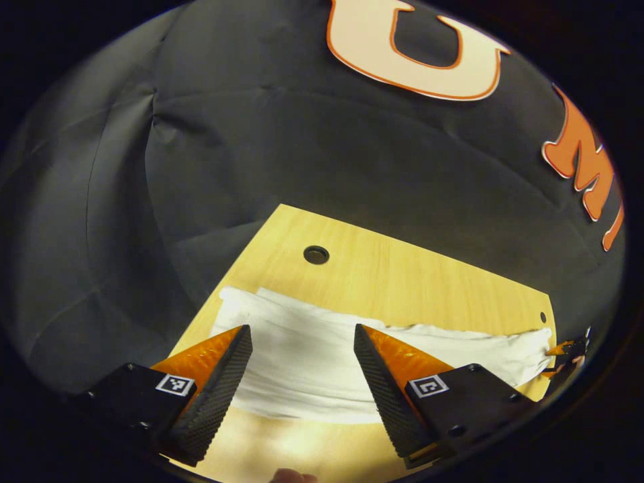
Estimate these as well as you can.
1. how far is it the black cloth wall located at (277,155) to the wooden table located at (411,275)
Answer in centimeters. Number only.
44
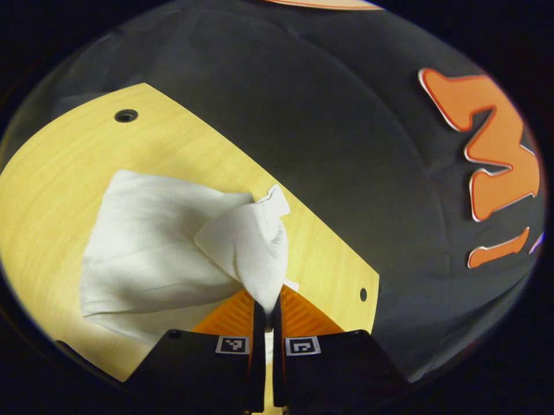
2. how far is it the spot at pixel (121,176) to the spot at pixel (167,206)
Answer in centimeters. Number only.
9
